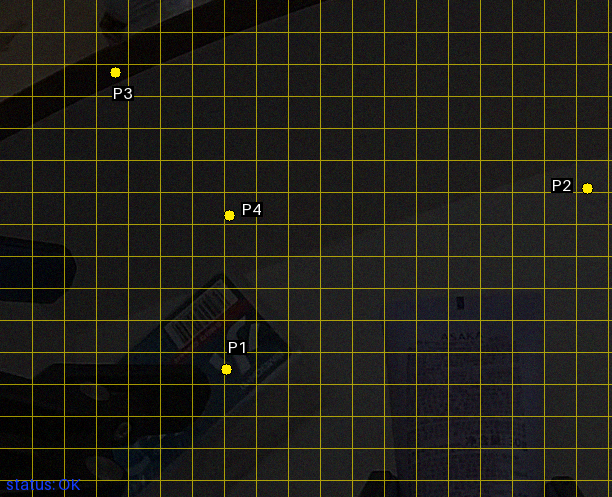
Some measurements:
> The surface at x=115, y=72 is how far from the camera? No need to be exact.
About 21 cm.
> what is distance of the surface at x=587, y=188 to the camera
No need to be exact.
About 26 cm.
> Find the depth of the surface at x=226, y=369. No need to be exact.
About 23 cm.
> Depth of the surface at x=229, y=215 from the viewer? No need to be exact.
About 26 cm.
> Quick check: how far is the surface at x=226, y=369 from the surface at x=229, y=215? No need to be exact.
About 6 cm.
